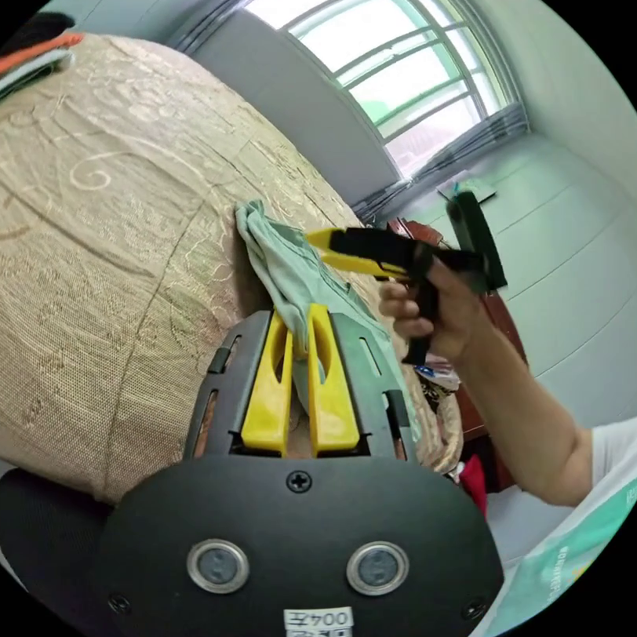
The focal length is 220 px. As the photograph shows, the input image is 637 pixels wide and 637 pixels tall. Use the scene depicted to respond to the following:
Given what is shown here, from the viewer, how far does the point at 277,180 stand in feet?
2.10

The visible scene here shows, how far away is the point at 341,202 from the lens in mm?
1573

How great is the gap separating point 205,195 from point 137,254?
0.624 ft

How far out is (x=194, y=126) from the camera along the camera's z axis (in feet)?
1.19

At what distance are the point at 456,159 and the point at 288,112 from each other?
1.96 meters

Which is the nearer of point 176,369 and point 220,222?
point 176,369

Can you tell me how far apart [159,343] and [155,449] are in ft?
0.29

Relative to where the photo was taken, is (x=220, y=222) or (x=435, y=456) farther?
(x=435, y=456)

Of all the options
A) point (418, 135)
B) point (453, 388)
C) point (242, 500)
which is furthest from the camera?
point (418, 135)

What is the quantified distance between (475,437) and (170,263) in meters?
1.53

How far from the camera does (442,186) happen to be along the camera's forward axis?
2156 millimetres

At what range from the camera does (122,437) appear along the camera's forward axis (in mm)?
103

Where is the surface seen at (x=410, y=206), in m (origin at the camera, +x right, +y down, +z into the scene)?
(1.171, -1.364, 2.431)

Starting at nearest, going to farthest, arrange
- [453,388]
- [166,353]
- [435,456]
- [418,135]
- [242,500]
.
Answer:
[242,500] < [166,353] < [435,456] < [453,388] < [418,135]

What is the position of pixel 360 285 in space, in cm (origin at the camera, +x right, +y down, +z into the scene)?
(16.1, -12.5, 83.2)

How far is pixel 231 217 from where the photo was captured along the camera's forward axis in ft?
1.12

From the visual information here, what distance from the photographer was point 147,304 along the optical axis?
161 mm

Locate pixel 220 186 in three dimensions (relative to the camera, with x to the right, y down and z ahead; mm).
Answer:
(-185, -253, 352)

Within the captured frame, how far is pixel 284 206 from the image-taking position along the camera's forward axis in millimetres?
580

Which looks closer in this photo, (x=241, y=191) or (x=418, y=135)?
(x=241, y=191)

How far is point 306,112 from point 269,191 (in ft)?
5.93

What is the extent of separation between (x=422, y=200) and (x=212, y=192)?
2768mm

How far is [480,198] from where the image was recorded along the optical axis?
177.1 centimetres
